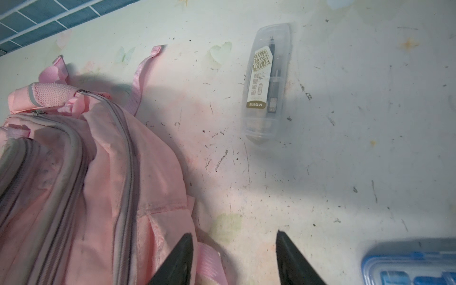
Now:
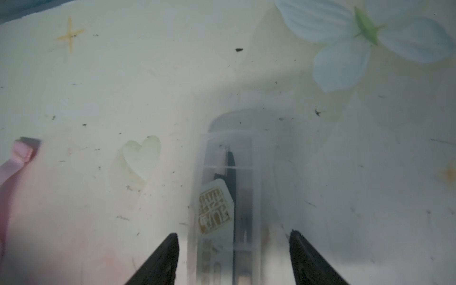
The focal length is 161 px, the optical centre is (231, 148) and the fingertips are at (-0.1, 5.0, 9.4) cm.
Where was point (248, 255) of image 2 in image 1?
[277, 85]
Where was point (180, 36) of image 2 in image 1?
out of view
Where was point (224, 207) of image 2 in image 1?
[267, 58]
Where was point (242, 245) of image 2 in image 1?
[275, 78]
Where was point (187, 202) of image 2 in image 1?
[244, 72]
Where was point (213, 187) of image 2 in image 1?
[262, 50]
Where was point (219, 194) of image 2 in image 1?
[265, 53]
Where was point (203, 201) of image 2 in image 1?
[256, 57]
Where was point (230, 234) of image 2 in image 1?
[269, 70]
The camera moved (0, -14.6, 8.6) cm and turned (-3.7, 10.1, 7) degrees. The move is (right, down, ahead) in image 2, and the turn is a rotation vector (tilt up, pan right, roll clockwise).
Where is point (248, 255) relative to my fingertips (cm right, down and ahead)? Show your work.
In image 1: (277, 85)
Lens distortion: small
Corrected for the turn = (277, 85) rotated by (3.7, -10.1, -7) degrees = (240, 71)
Shift in y = 71 - 255 = -184 px
Pixels from centre = 71 - 148 = -77 px
Depth = (focal length × move down - pixels from centre × move ahead) / shift = (161 × (-14.6) - (-77) × 8.6) / (-184) = (-2350.6 - (-662.2)) / (-184) = -1688.4 / (-184) = 9.2 cm
Right of the camera ≈ 1.0 cm
Down from the camera ≈ 5.7 cm
Offset = (right, down, depth) - fingertips = (1.0, 5.7, 9.2) - (-0.1, 5.0, 9.4) = (1.1, 0.7, -0.2) cm
Is that point where the fingertips would close? yes
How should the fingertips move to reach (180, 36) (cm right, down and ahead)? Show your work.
In image 1: out of view, so can't triangulate
Depth ≈ 13.7 cm
Right of the camera ≈ -4.4 cm
Down from the camera ≈ -9.0 cm
Offset = (right, down, depth) - fingertips = (-4.4, -9.0, 13.7) - (-0.1, 5.0, 9.4) = (-4.3, -14.0, 4.3) cm
Is that point where the fingertips would close? no
